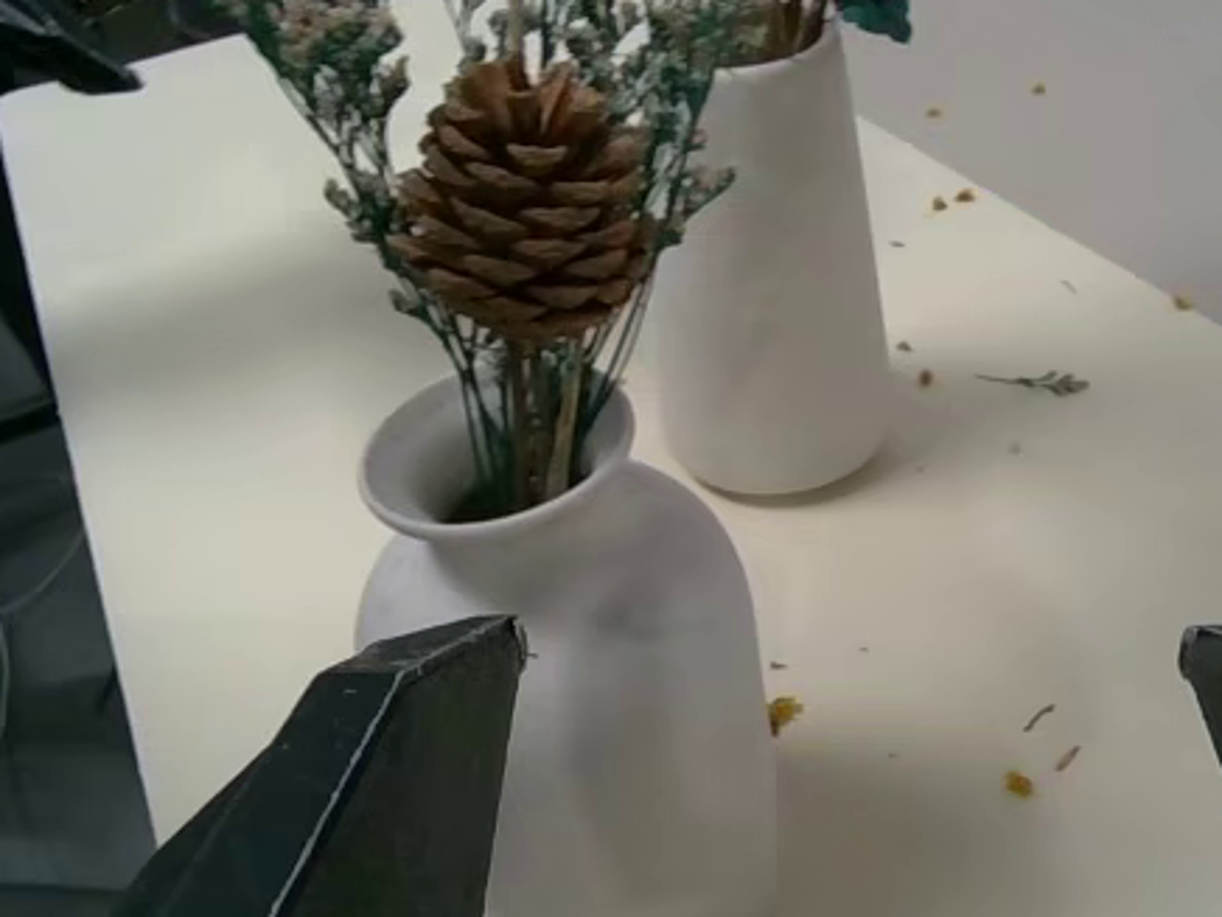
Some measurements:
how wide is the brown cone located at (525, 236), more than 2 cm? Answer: yes
